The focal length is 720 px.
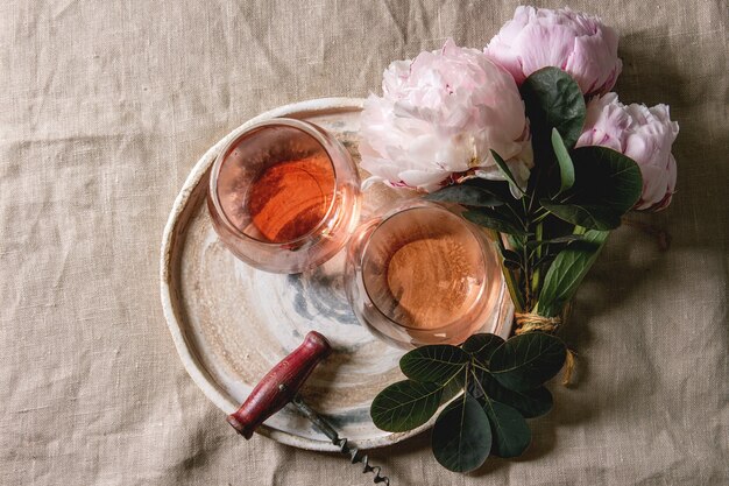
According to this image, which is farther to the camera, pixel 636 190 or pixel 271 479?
pixel 271 479

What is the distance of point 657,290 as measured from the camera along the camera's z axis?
0.66 meters

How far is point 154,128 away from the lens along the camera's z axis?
26.7 inches

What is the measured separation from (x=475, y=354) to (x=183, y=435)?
287 mm

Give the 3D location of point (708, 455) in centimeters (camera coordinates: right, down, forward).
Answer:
(31, 19, 65)

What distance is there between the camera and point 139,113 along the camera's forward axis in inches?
26.7

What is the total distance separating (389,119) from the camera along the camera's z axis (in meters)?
0.49

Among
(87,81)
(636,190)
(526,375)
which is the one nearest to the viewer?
(636,190)

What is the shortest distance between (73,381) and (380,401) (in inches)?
11.9

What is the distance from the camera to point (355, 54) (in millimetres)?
672

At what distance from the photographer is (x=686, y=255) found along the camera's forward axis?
2.15 feet

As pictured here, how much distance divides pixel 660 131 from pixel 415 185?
185 mm

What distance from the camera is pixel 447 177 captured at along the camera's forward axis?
51cm

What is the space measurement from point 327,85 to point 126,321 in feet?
0.95

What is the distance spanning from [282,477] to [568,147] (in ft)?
1.28

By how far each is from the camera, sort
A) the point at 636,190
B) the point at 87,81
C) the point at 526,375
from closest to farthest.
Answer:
1. the point at 636,190
2. the point at 526,375
3. the point at 87,81

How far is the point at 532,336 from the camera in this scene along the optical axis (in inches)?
22.1

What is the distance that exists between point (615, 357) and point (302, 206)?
1.04 ft

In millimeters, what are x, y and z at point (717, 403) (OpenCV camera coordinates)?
(322, 146, 653)

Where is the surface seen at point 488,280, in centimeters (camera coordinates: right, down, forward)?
(10, 3, 58)

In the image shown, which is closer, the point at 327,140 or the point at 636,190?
the point at 636,190

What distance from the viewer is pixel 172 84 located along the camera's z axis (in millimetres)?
678
